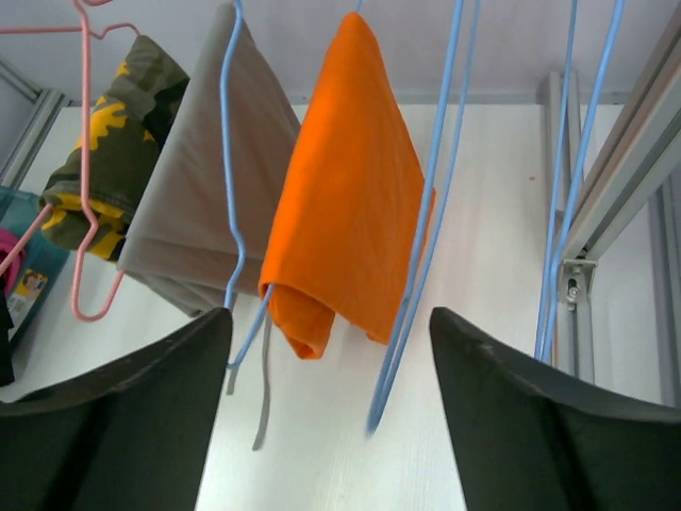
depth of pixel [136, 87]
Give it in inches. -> 18.0 in.
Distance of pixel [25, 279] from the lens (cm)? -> 65.2 cm.
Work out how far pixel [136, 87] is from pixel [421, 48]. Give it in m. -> 0.410 m.
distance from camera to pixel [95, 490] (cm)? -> 6.6 cm.
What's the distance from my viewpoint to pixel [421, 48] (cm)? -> 62.9 cm.
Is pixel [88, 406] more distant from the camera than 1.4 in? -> Yes.
